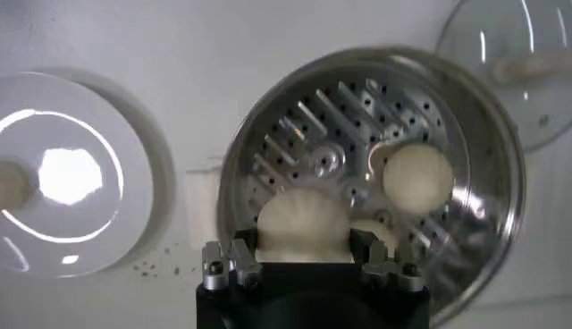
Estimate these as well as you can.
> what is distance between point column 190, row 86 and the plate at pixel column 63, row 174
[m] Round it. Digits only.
0.25
